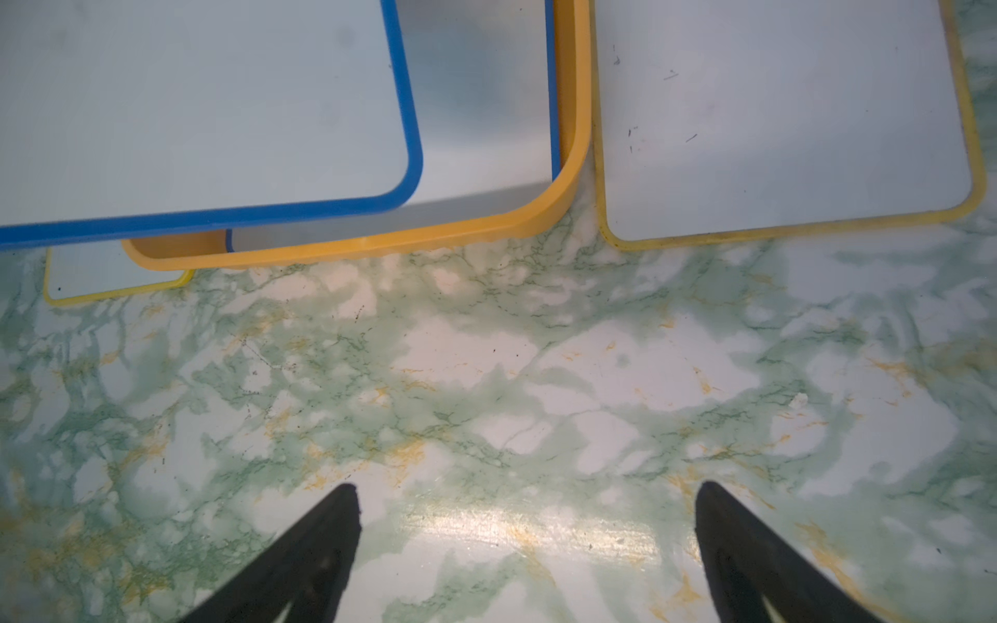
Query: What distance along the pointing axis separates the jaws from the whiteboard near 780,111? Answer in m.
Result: Around 0.191 m to go.
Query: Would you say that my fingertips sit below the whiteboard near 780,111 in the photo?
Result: Yes.
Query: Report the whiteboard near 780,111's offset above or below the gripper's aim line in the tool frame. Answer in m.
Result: Move 0.093 m up.
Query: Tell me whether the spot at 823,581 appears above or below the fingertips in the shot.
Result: The spot at 823,581 appears below the fingertips in the shot.
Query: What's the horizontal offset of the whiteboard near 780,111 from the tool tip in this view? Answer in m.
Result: Roughly 0.169 m right.
